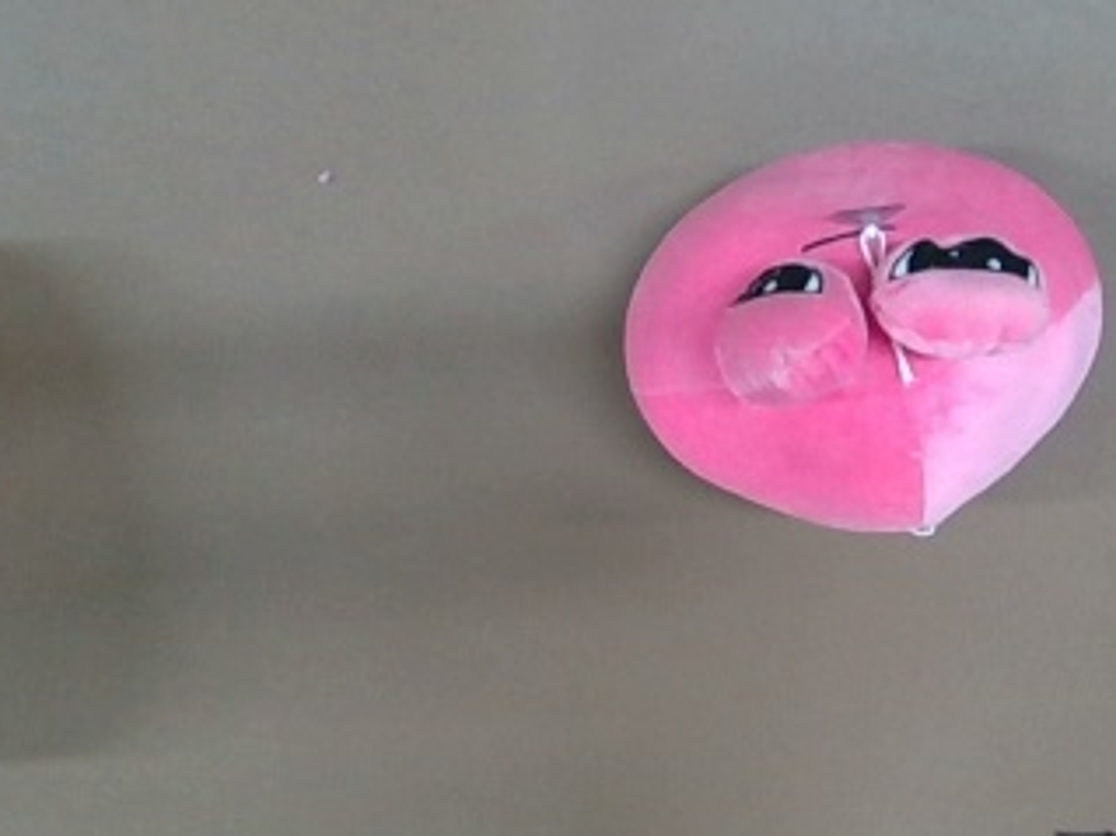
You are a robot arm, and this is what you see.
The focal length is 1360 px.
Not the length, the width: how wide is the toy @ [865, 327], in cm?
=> From the image, the width of the toy @ [865, 327] is estimated at 18.1 centimeters.
